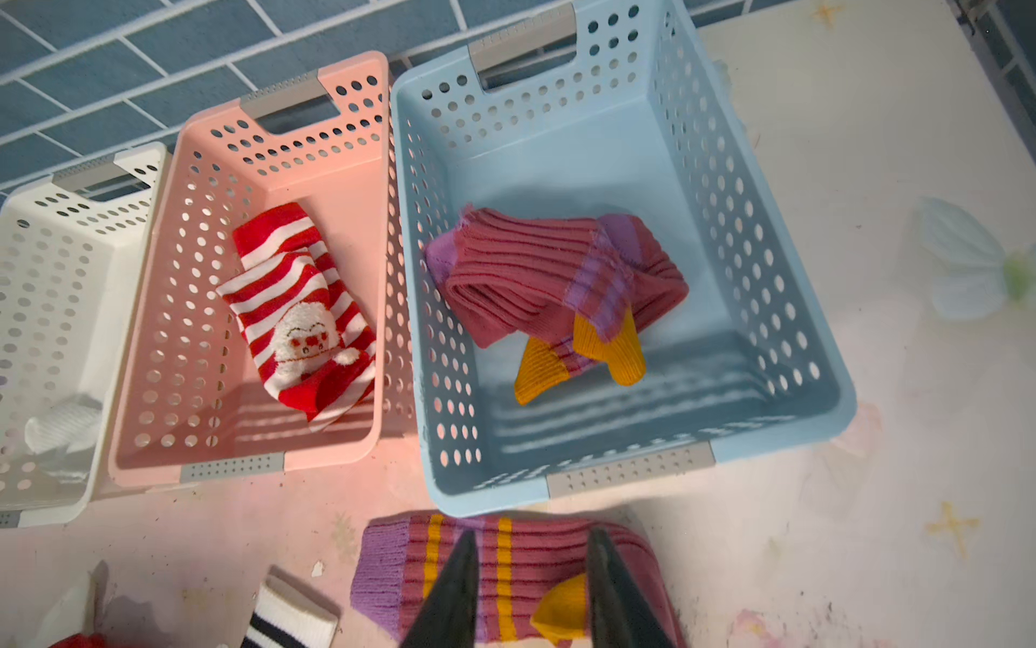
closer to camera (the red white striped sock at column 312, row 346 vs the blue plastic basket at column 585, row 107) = red white striped sock
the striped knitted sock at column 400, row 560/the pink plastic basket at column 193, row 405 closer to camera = striped knitted sock
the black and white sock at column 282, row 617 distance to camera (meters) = 0.280
